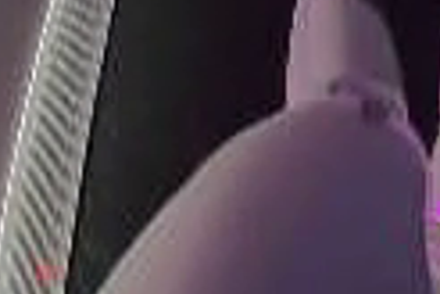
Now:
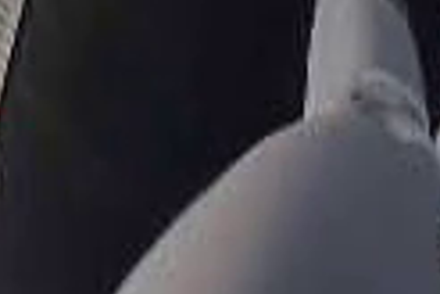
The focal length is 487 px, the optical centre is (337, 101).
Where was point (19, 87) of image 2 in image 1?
[89, 245]
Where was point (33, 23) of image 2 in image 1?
[96, 180]
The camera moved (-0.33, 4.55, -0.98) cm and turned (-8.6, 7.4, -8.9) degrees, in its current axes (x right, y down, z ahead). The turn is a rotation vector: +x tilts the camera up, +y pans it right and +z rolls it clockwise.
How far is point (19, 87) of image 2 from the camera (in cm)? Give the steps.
Same point in image 1: (89, 245)
Lens distortion: too large to triangulate
Estimated depth: about 107.5 cm
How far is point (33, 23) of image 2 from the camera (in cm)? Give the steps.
Same point in image 1: (96, 180)
Lens distortion: too large to triangulate
Estimated depth: about 111.0 cm
